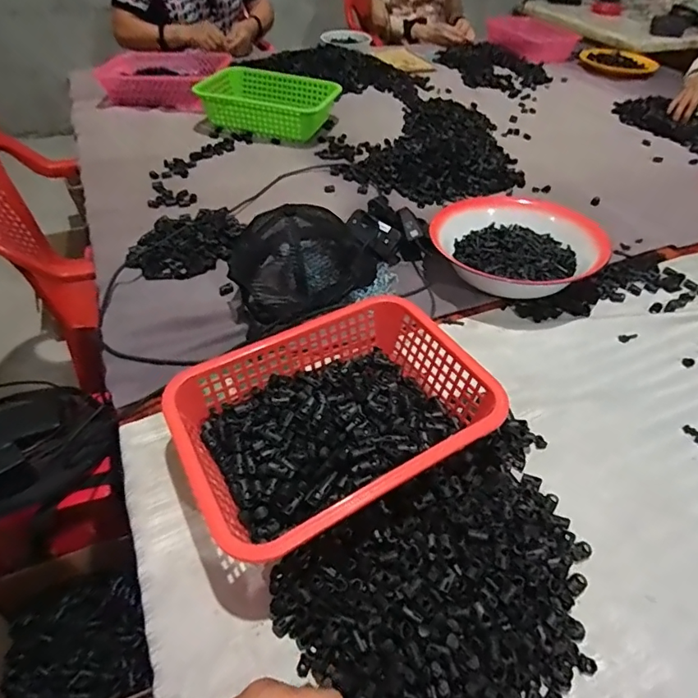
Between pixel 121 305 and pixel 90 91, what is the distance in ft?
2.568

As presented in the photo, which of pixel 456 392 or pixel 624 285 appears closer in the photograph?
pixel 456 392

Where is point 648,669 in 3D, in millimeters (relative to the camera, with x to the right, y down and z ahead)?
(244, 261, 396)

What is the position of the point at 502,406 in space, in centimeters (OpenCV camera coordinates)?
(14.8, 5.6, 46.8)

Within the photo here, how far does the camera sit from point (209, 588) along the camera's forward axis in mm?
426

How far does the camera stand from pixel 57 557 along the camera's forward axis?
739 millimetres

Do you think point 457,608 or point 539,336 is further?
point 539,336

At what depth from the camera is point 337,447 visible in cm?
49.4

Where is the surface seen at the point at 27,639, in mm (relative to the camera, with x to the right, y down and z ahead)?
(-497, 448, 751)

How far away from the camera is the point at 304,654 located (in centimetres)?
39.2

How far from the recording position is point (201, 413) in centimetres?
51.6

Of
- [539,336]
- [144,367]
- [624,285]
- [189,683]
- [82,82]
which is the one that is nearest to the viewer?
[189,683]

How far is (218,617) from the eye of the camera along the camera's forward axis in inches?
16.21

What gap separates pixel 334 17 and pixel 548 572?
101.49 inches

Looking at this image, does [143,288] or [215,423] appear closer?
[215,423]

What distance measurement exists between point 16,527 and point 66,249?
31.35 inches

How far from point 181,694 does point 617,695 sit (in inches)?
13.41

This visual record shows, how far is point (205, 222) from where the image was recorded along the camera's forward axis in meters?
0.804

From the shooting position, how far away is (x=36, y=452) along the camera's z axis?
0.713 m

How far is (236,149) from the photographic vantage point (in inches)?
40.66

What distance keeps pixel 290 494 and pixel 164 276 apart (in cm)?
41.6

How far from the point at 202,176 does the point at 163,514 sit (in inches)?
27.31

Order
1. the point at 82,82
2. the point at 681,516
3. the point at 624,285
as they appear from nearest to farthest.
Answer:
the point at 681,516, the point at 624,285, the point at 82,82
